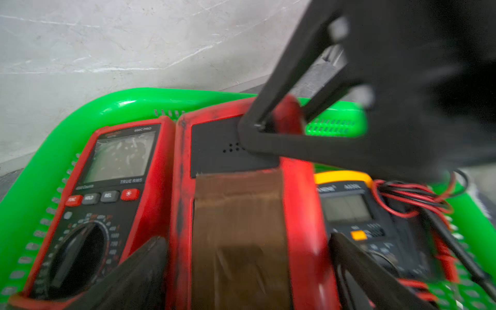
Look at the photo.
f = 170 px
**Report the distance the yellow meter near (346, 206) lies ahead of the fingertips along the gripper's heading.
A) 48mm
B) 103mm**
A)

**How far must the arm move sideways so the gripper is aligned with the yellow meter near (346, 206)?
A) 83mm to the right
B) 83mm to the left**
A)

